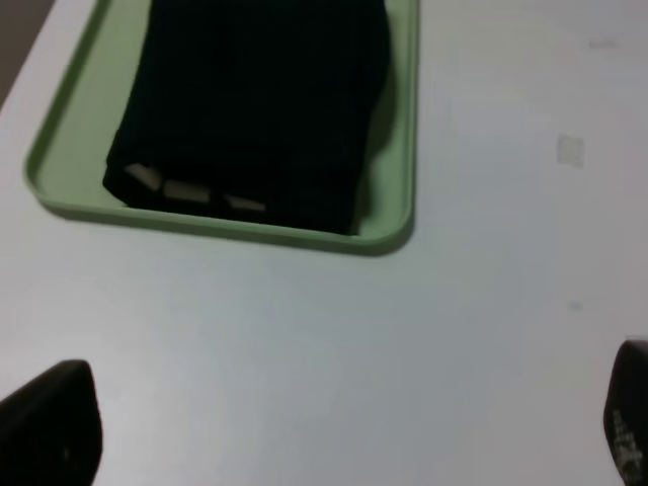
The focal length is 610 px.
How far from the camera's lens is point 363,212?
0.428m

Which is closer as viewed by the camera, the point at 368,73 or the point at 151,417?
the point at 151,417

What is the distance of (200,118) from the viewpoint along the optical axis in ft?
1.294

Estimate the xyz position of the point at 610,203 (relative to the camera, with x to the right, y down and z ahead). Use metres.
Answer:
(0.206, -0.026, 0.446)

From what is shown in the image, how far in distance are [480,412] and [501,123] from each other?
0.759 ft

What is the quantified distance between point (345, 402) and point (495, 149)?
0.228 meters

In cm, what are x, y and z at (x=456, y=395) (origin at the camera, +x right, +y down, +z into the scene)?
(7.9, 9.2, 36.5)

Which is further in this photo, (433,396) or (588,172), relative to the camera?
(588,172)

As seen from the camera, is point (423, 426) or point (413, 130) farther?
point (413, 130)

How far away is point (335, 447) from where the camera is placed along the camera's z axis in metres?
0.346

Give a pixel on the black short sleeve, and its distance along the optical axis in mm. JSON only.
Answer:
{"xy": [254, 101], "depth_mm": 410}

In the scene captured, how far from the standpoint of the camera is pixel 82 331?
371 millimetres

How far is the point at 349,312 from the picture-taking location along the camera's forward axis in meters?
0.389

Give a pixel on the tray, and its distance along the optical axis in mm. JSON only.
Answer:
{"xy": [395, 193], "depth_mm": 438}

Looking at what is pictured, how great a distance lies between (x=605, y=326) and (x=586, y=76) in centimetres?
22.8

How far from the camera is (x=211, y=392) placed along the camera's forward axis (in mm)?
357

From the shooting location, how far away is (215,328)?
0.378 metres

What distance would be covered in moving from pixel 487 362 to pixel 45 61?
15.67 inches

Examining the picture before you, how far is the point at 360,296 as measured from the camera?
1.298 feet
